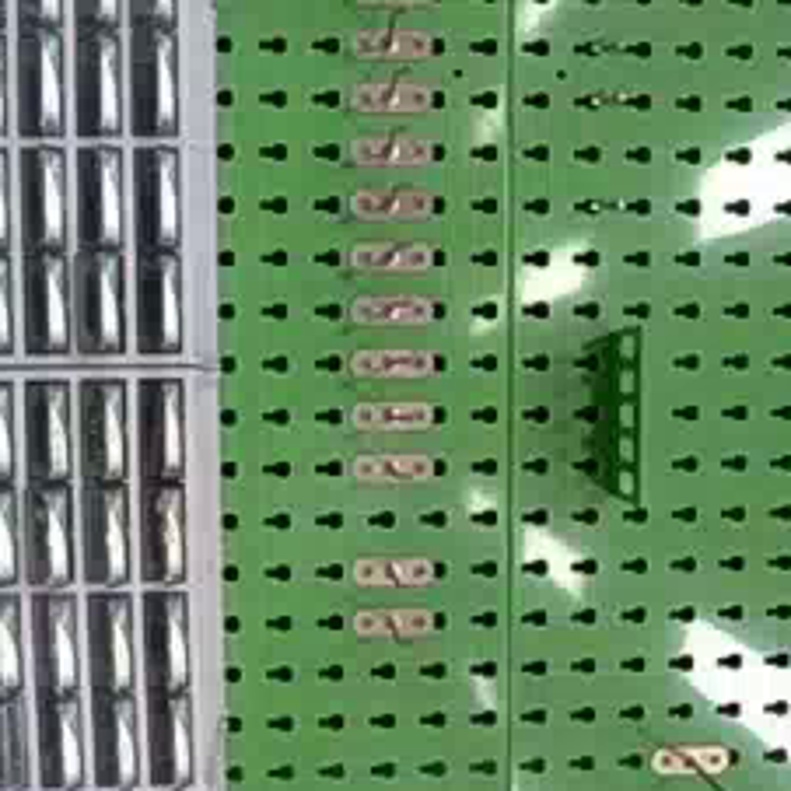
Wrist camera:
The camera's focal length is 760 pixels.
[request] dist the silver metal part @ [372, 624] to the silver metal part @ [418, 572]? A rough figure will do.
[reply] 7 centimeters
